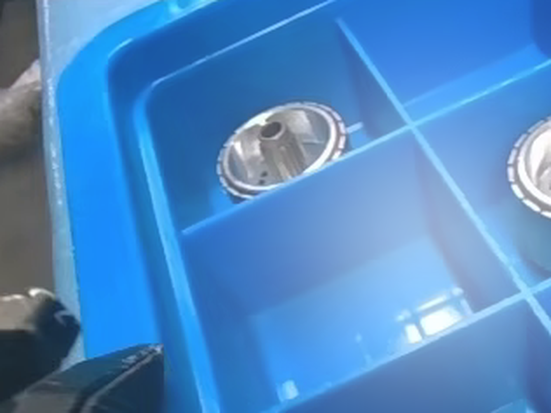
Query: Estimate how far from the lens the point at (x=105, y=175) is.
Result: 14.5 cm
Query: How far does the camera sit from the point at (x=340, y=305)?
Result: 16.0 cm
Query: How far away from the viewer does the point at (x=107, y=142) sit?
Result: 15.3 cm
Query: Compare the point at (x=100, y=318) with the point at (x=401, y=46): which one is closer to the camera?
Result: the point at (x=100, y=318)
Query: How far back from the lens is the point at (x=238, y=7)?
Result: 17.7 cm
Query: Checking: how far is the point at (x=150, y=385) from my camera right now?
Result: 8.6 cm
